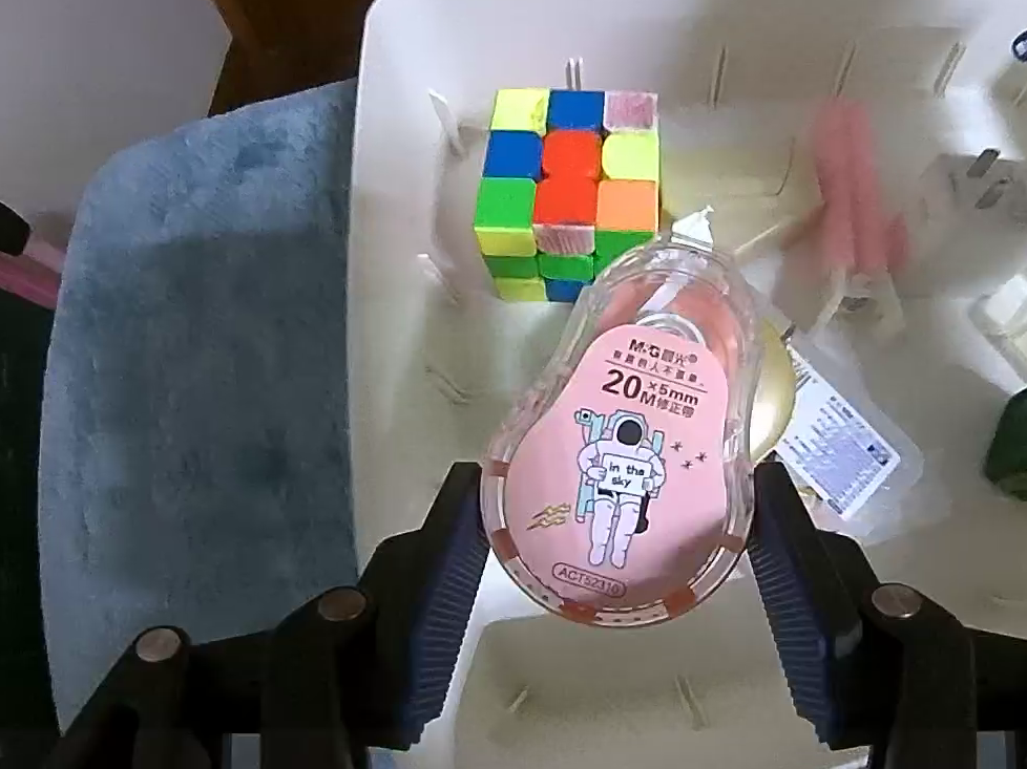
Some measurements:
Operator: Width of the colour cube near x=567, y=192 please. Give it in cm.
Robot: roughly 5.2 cm
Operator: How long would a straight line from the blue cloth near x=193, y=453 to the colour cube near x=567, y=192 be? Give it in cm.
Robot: roughly 17.1 cm
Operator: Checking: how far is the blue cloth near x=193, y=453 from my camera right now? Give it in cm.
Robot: roughly 20.4 cm
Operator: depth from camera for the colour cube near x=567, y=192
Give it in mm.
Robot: roughly 181 mm
